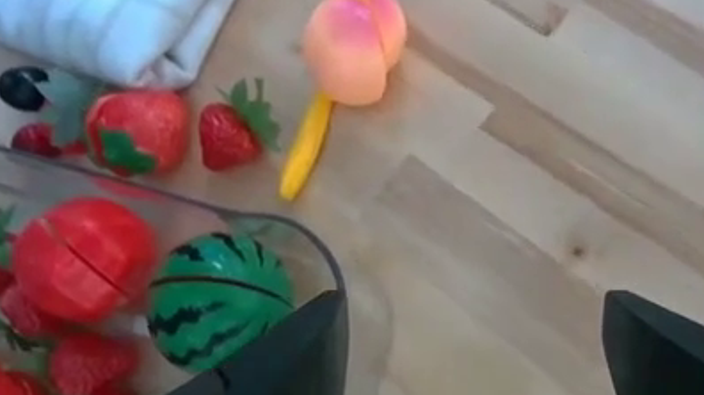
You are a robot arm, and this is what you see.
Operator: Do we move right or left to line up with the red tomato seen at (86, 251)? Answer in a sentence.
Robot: To center on the red tomato seen at (86, 251), the arm must translate left.
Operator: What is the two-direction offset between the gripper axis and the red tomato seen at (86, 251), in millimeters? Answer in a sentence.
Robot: To center the red tomato seen at (86, 251) on the tool axis, the gripper moves 162 millimeters left and 45 millimeters down.
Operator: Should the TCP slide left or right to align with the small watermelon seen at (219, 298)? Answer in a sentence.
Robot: For alignment with the small watermelon seen at (219, 298), the direction of travel is left.
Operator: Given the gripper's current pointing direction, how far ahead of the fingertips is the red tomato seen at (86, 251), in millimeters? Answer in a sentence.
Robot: The approach depth from the fingertips to the red tomato seen at (86, 251) is about 130 millimeters.
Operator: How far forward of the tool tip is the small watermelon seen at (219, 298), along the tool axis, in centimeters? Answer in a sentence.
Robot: Looking down the gripper's axis, the fingertips are behind the small watermelon seen at (219, 298) by 10.7 centimeters.
